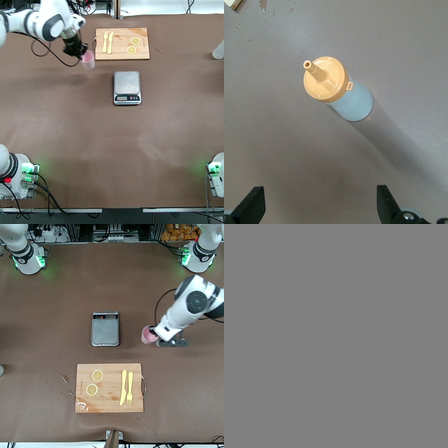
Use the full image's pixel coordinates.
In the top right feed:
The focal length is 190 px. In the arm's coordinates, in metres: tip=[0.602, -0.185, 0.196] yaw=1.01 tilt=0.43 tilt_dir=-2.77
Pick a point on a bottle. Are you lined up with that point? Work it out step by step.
Bottle: at (339, 94)
Going straight down, the gripper lands at: (365, 164)
Error right in the picture ~ 0.001 m
Error up in the picture ~ 0.096 m
Picture right, in the arm's axes = (cos(yaw), sin(yaw)) = (cos(1.01), sin(1.01)) = (0.532, 0.847)
Picture up, in the arm's axes = (-sin(yaw), cos(yaw)) = (-0.847, 0.532)
Move = error right * picture right + error up * picture up = 0.001 * (0.532, 0.847) + 0.096 * (-0.847, 0.532) = (-0.081, 0.052) m
New position = tip + move = (0.602, -0.185) + (-0.081, 0.052) = (0.521, -0.133) m
Distance to move = sqrt((-0.081)**2 + 0.052**2) = 0.096 m
Lined up (within 0.02 m)? 0.096 >= 0.02, so no
